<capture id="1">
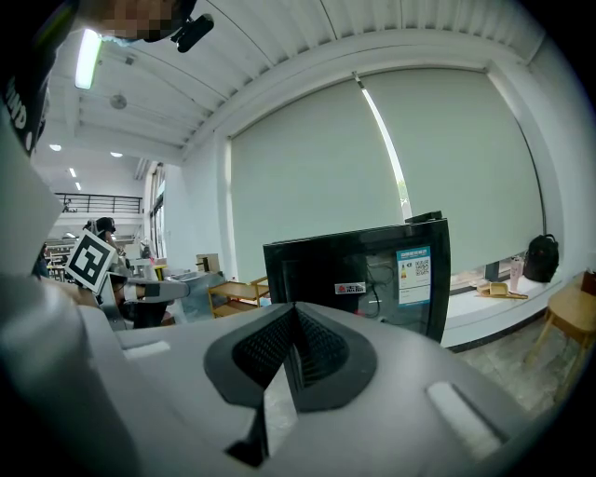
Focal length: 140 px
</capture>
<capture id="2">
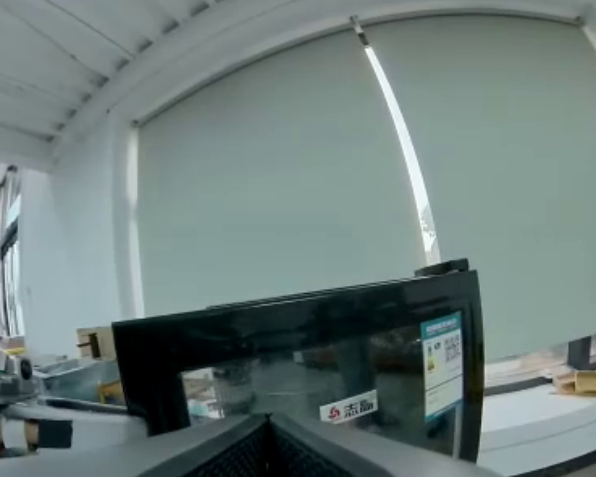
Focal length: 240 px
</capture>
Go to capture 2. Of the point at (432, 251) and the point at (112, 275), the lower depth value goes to the point at (432, 251).
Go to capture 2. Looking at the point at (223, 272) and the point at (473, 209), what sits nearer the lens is the point at (473, 209).
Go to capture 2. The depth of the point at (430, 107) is 107 centimeters.
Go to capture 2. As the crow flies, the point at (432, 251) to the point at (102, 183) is 195 centimeters.
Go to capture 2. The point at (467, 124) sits 101 centimeters from the camera.
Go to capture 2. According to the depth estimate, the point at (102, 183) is 138 centimeters from the camera.
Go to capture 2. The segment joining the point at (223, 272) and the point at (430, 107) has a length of 129 centimeters.
